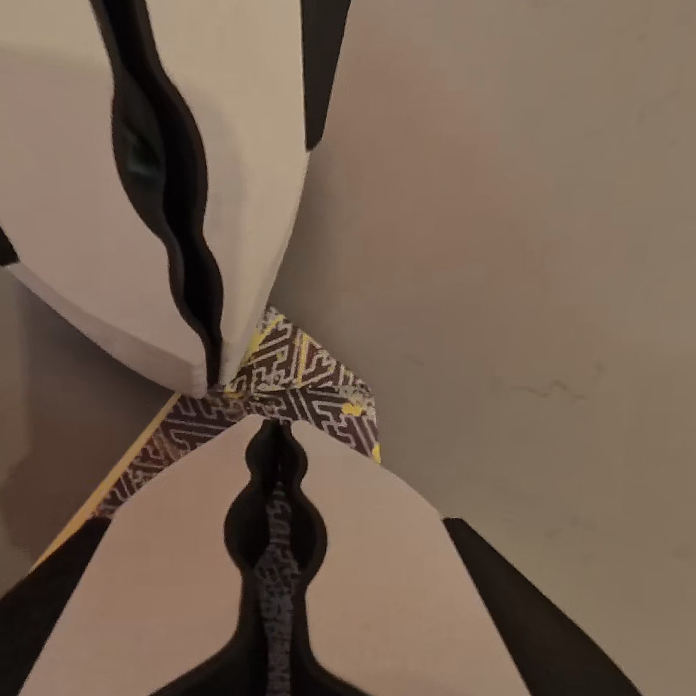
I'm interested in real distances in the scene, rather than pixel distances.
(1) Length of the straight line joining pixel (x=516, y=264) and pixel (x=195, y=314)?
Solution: They're about 8.5 cm apart.
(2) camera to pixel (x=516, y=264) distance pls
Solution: Estimated at 15.8 cm.
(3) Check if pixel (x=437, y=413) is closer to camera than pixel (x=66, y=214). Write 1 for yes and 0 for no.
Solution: 0
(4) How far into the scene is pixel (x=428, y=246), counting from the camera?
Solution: 15.7 cm, roughly.
